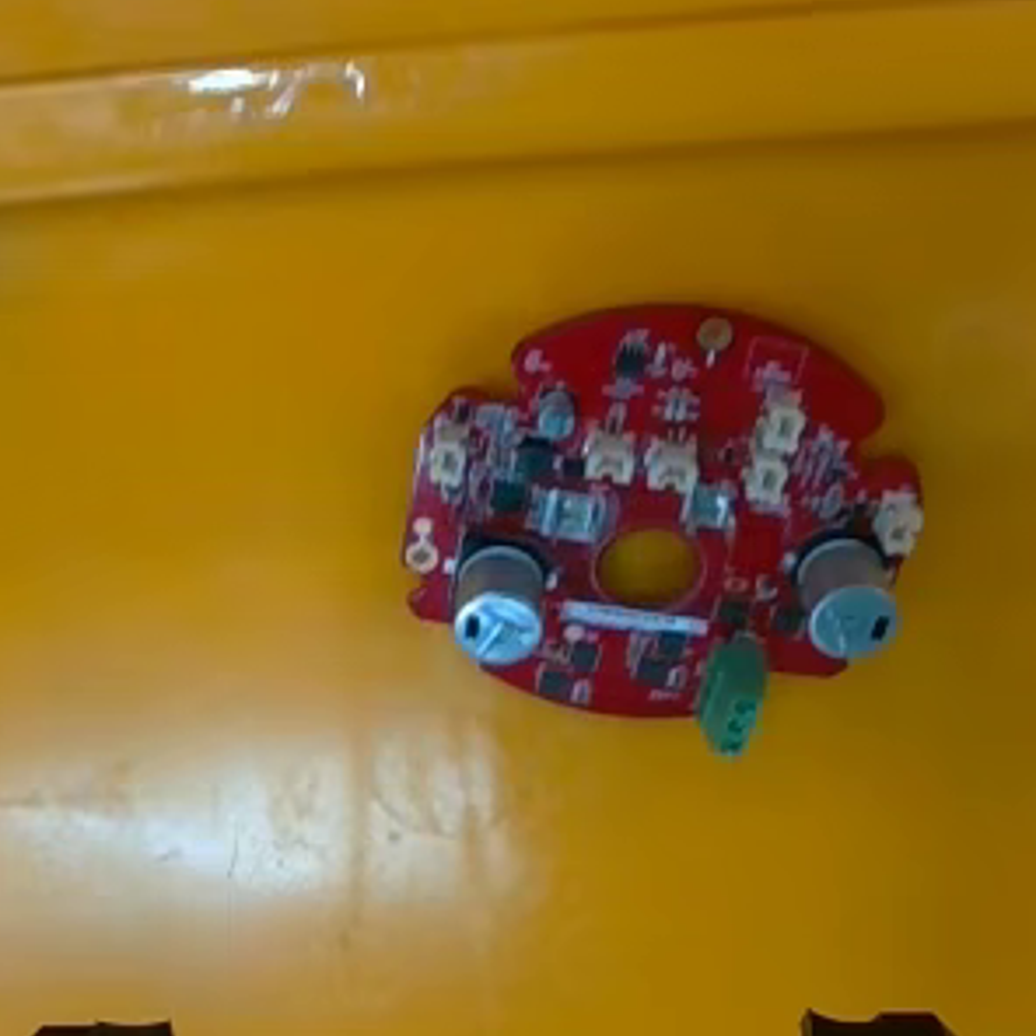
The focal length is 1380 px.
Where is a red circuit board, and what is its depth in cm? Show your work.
Position in the image: (656, 519)
Edge pixels: (416, 443), (894, 578)
Apparent span = √((894 − 416)² + (578 − 443)²) = 497 px
Physical span ≈ 8.8 cm
Depth = focal length × physical span / apparent span = 1380 × 8.8 / 497 = 24.4 cm
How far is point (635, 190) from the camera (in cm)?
23.6
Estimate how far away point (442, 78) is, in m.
0.168
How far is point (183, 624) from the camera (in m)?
0.267
